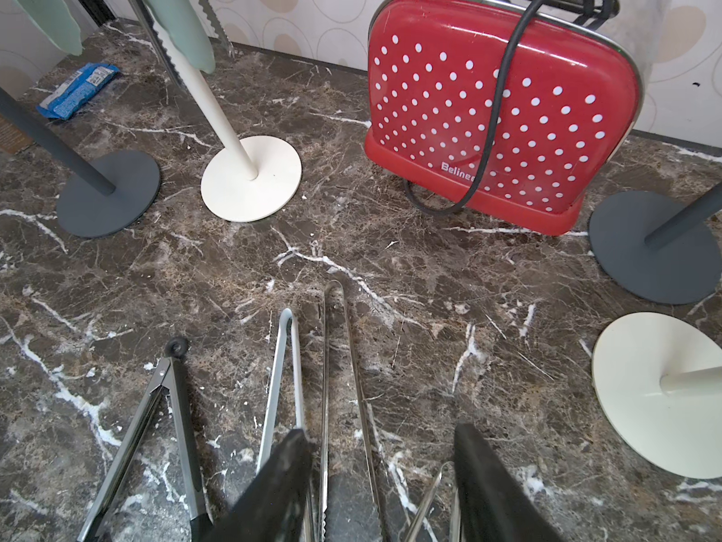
[request] Need to know the nearer one: the spot at (196, 90) or the spot at (326, 193).
[reply] The spot at (196, 90)
[request] is the spot at (468, 499) behind the spot at (250, 364) depth-wise
Return a boolean.
[reply] False
[request] Find out if the spot at (58, 124) is farther than 400 millimetres from the camera
Return a boolean.
[reply] True
[request] Along the viewing direction, how far away is the spot at (516, 309)? Report lengths in mm. Roughly is fine. Spell it out.
[reply] Three hundred twenty-three millimetres
